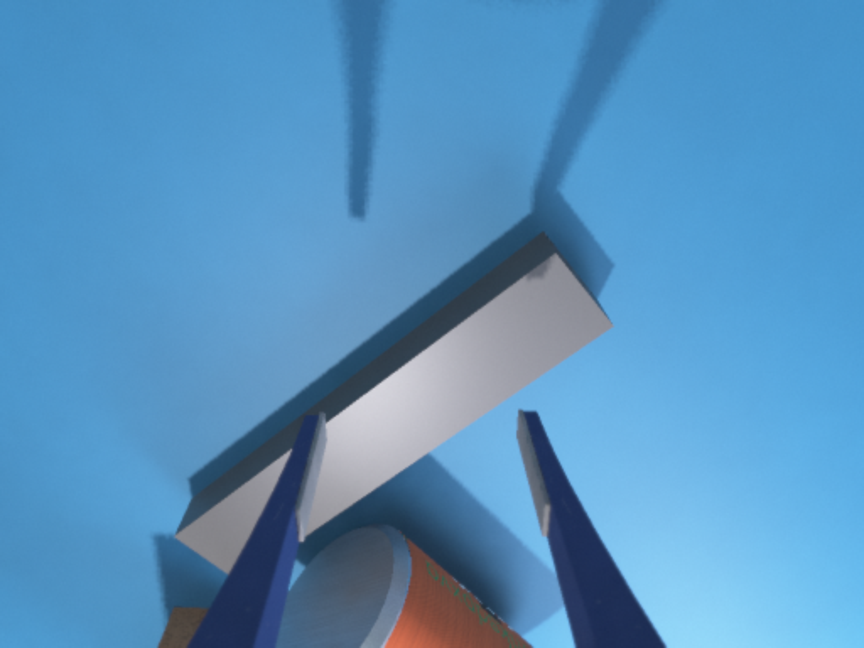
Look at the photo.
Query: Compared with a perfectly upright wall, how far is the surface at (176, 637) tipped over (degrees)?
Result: ~0°
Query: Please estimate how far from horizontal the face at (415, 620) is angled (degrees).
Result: ~64°
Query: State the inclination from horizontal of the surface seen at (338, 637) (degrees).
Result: ~90°
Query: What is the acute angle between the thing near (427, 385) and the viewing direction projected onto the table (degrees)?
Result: ~52°
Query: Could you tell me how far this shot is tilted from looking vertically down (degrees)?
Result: ~27°
